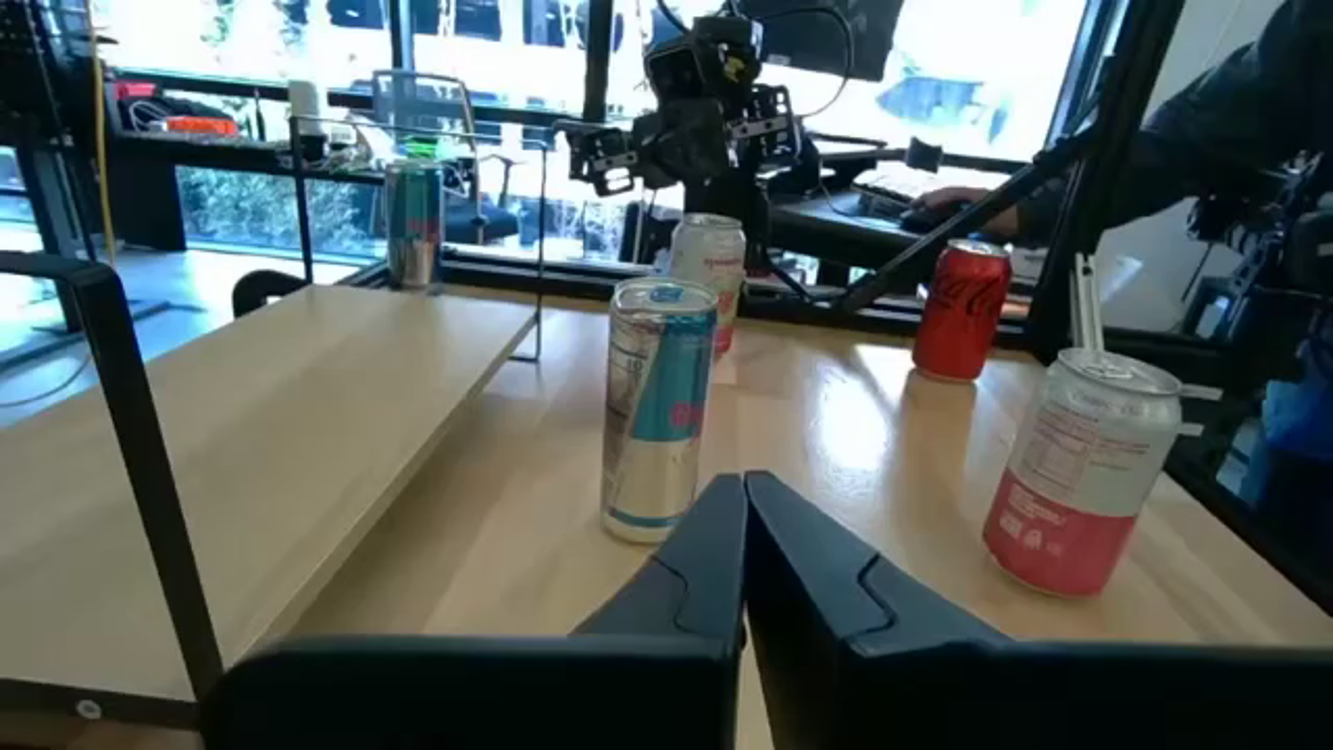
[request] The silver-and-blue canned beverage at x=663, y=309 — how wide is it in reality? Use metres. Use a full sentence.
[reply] The estimated width of the silver-and-blue canned beverage at x=663, y=309 is 0.049 meters.
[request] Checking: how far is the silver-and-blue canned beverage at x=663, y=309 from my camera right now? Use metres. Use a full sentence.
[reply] In this image, the depth of the silver-and-blue canned beverage at x=663, y=309 is roughly 0.314 meters.
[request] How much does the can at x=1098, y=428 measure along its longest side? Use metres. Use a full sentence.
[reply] The real-world length of the can at x=1098, y=428 comes to approximately 0.128 meters.
